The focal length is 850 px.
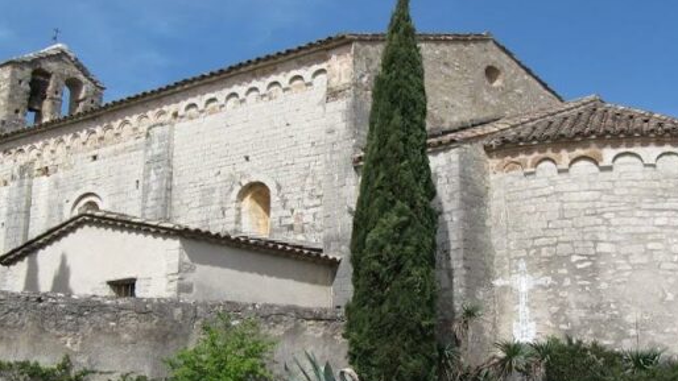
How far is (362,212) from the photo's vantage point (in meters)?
15.1

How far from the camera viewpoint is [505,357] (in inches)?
597

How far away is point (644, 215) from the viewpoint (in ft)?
53.7

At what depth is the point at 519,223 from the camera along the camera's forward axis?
1725 centimetres

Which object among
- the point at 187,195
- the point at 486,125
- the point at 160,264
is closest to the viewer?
the point at 160,264

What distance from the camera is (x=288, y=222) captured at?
809 inches

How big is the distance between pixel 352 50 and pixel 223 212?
210 inches

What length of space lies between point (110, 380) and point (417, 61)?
25.9 ft

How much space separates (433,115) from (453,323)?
624 centimetres

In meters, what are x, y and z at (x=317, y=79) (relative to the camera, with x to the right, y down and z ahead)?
(-0.52, -2.70, 21.07)

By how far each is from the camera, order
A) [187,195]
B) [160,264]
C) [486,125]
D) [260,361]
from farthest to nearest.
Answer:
1. [187,195]
2. [486,125]
3. [160,264]
4. [260,361]

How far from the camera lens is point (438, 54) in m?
21.3

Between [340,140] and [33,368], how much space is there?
31.6 feet

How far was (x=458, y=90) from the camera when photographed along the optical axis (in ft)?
70.8

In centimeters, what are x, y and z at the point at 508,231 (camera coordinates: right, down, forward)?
(348, 84, 1732)

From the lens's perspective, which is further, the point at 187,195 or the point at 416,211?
the point at 187,195

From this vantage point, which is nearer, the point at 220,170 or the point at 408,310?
the point at 408,310

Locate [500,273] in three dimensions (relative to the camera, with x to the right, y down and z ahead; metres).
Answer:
(3.29, 1.69, 17.17)

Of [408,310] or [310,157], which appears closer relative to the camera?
[408,310]

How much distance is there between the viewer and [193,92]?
23.3 metres

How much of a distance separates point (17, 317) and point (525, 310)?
9.42m

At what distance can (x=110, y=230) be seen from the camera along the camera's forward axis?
1698 centimetres

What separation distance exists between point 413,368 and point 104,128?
14833mm
